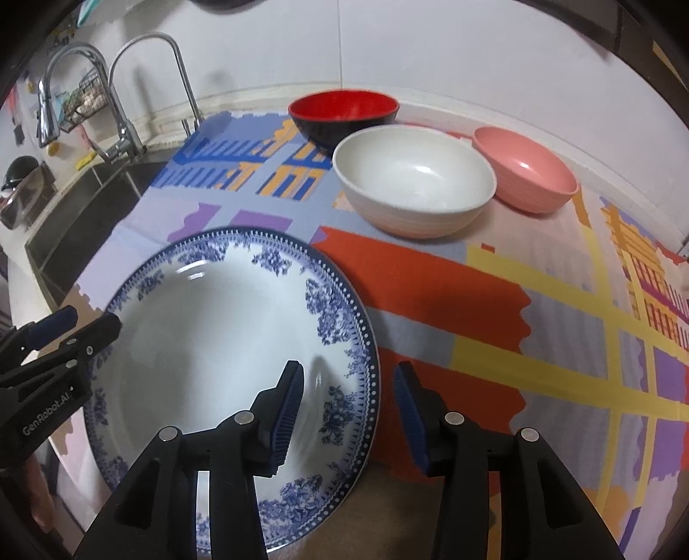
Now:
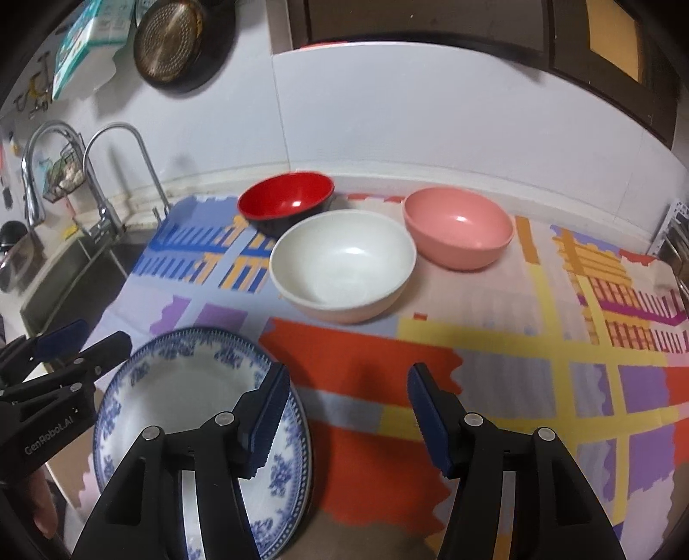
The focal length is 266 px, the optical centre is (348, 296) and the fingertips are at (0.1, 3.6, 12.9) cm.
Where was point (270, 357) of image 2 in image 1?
[328, 262]
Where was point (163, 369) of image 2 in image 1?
[182, 278]
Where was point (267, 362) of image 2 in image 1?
[325, 268]
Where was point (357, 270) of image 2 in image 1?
[426, 186]
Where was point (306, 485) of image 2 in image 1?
[373, 429]
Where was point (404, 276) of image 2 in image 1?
[481, 199]
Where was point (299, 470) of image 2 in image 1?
[365, 408]
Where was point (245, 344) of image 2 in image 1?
[295, 246]
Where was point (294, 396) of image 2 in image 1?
[361, 311]
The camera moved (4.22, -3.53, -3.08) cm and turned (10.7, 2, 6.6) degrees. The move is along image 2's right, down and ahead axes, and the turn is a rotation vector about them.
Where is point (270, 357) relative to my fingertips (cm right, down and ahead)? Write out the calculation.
Match in image 1: (328, 262)
Lens distortion: too large to triangulate
Estimated depth ≈ 19.4 cm
Right of the camera ≈ -6.0 cm
Down from the camera ≈ 4.7 cm
From the fingertips = (right, down, depth) - fingertips = (-6.0, 4.7, 19.4) - (0.1, 3.6, 12.9) = (-6.1, 1.1, 6.5) cm
Between the fingers? no
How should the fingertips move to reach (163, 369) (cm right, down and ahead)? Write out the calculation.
Match in image 1: (182, 278)
Lens distortion: too large to triangulate
Estimated depth ≈ 19.5 cm
Right of the camera ≈ -17.1 cm
Down from the camera ≈ 6.7 cm
From the fingertips = (right, down, depth) - fingertips = (-17.1, 6.7, 19.5) - (0.1, 3.6, 12.9) = (-17.2, 3.1, 6.6) cm
Between the fingers? no
